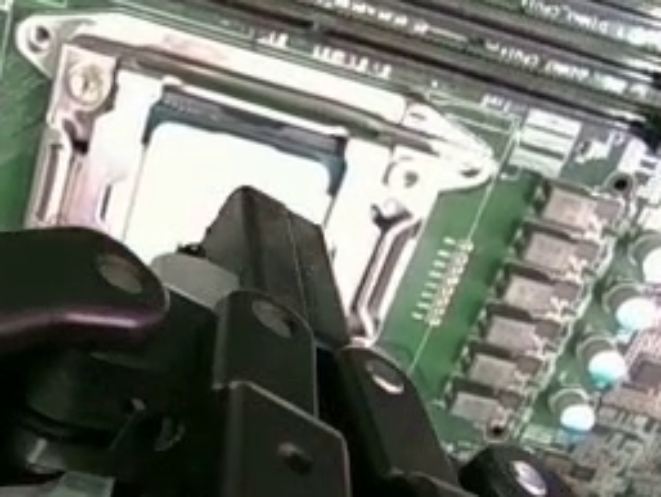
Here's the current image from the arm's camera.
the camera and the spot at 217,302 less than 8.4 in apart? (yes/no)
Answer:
yes
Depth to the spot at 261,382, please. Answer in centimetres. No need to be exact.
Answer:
10 cm from the camera.
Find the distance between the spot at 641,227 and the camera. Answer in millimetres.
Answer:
Looks like 231 mm.
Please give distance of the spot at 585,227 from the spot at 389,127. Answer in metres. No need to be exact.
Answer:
They're about 0.05 m apart.
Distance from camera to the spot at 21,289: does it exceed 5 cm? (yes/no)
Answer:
yes
